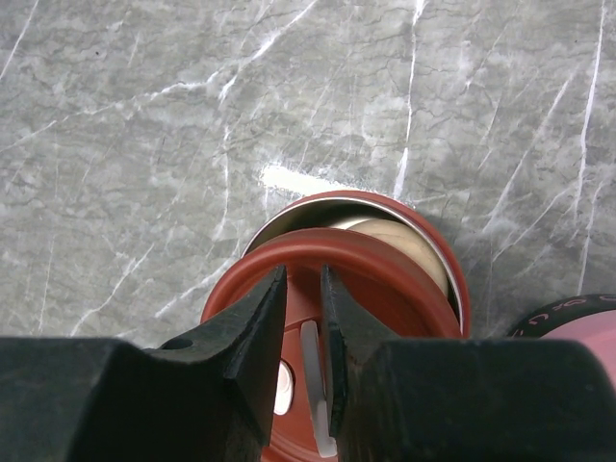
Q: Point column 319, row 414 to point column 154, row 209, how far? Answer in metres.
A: 0.231 metres
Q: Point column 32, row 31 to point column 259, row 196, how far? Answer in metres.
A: 0.276 metres
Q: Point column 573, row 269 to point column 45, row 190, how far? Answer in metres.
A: 0.411 metres
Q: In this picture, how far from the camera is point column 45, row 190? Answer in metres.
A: 0.336 metres
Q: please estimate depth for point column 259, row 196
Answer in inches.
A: 10.7 inches
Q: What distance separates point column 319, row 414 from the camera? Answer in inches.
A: 4.9 inches
